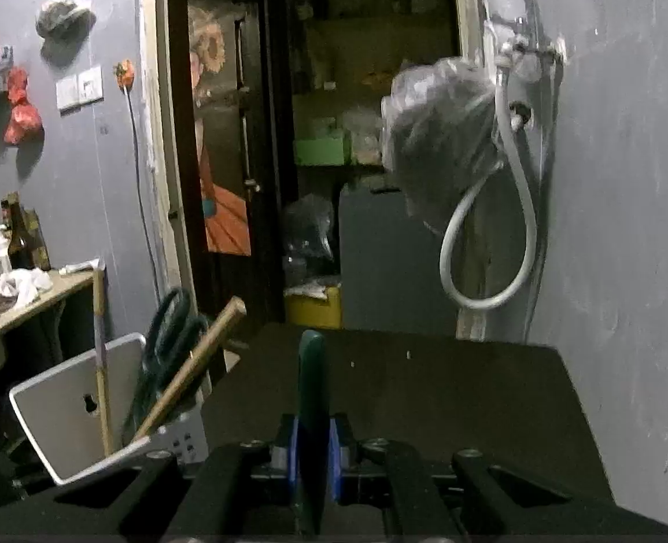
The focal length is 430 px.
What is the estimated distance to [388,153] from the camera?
2.340ft

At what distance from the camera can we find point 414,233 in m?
1.246

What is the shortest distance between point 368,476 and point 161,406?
0.190 metres

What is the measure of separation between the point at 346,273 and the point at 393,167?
0.677 metres

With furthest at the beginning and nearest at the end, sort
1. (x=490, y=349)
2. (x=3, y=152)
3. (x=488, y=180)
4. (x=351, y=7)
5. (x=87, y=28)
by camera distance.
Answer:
(x=351, y=7)
(x=3, y=152)
(x=87, y=28)
(x=488, y=180)
(x=490, y=349)

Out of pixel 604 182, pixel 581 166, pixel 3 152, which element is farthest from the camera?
pixel 3 152

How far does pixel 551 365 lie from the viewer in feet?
1.848

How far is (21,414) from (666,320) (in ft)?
1.678

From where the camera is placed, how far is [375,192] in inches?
49.76

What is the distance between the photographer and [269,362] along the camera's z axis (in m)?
0.604

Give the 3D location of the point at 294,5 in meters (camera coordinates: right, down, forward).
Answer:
(-0.185, -1.414, 1.954)

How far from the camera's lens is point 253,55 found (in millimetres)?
1614

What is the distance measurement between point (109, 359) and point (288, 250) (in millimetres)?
1670

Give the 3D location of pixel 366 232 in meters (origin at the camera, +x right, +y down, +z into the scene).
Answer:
(0.100, -0.118, 1.300)

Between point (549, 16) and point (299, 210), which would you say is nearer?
point (549, 16)

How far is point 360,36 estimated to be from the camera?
1.946 metres

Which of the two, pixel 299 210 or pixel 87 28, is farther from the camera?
pixel 299 210

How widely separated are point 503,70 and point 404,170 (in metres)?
0.244

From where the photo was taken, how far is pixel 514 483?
2.90 inches

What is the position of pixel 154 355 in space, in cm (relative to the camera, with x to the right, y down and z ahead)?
(-12.4, 5.6, 27.5)

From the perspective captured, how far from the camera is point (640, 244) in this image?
0.353 meters

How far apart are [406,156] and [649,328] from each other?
18.21 inches

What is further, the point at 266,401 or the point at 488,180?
the point at 488,180
